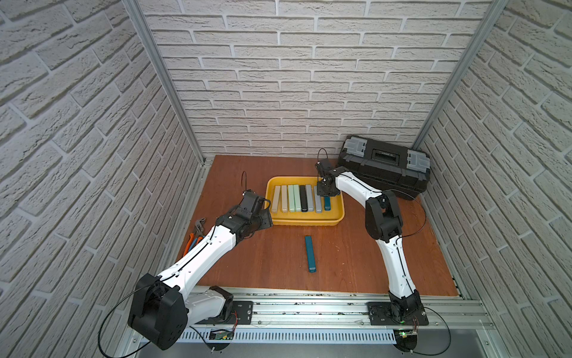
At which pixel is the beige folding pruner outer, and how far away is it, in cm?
(276, 191), 105.7 cm
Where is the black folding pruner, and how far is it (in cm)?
(302, 189), 106.2 cm
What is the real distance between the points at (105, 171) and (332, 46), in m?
0.86
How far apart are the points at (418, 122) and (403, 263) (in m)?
0.76
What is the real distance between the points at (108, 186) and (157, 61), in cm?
51.5
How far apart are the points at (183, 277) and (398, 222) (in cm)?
57.2
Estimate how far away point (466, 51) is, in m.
0.82
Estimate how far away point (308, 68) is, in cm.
87.6
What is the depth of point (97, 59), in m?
0.59
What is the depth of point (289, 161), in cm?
122.8
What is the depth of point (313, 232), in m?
0.96
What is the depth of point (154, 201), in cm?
85.0
